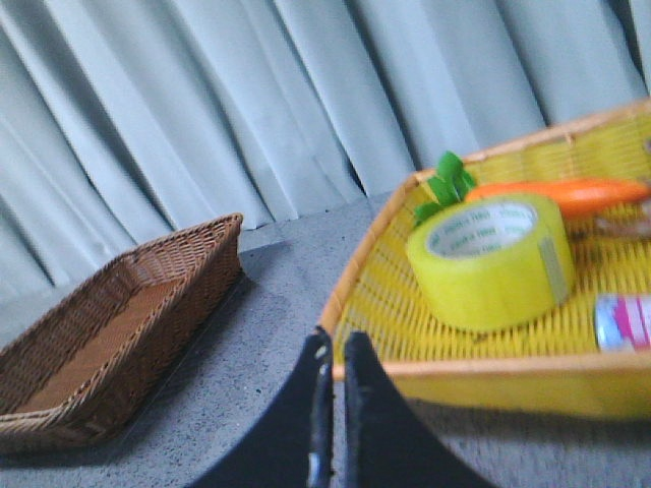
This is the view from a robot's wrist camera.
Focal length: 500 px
1. Relative to the gripper, is the orange carrot at <584, 197> on the left? Yes or no?
No
2. Which of the two, the tape at <491, 258> or the yellow basket at <543, 365>, is closer to the fingers of the gripper? Tell me briefly.
The yellow basket, it's closer.
3. What is the depth gap between the gripper fingertips and the orange carrot at <584, 197>, along the approach direction only? Tell me briefly.
It's 0.252 m.
